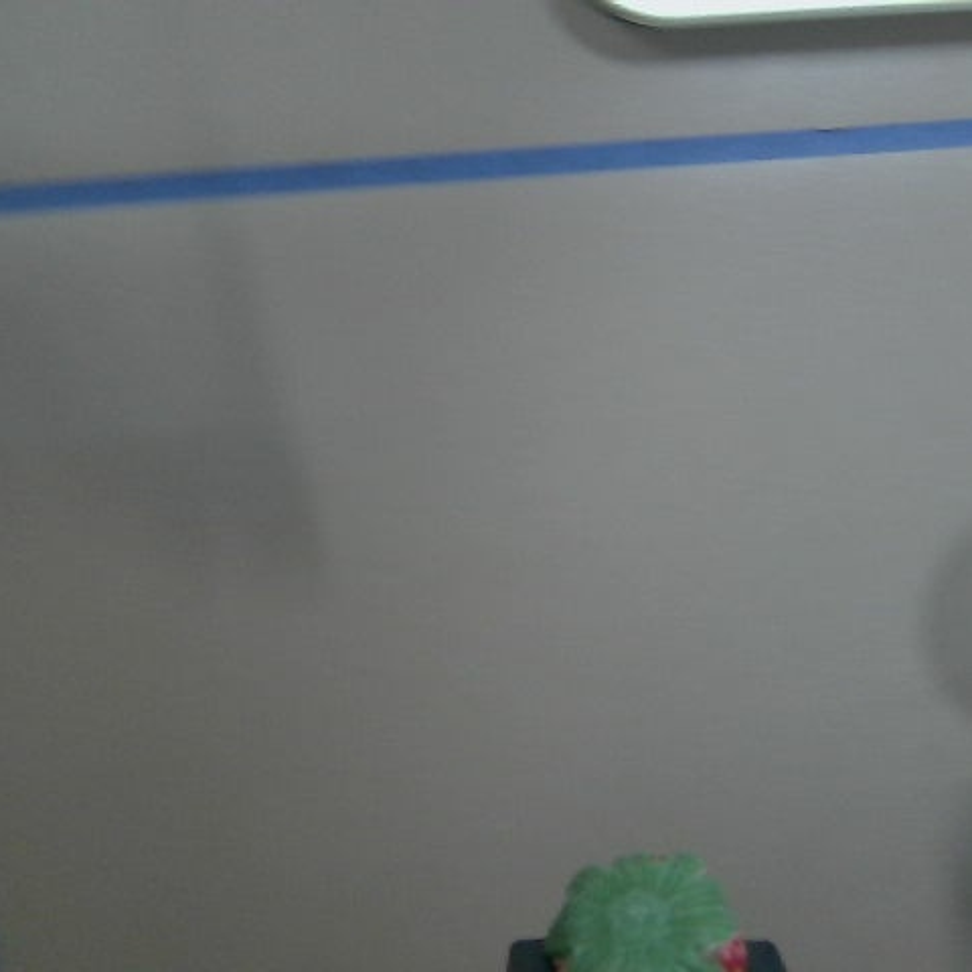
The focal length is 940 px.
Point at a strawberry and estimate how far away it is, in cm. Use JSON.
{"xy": [644, 916], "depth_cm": 14.2}
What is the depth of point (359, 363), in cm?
31.3
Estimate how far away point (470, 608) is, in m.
0.317
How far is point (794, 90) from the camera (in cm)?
32.6
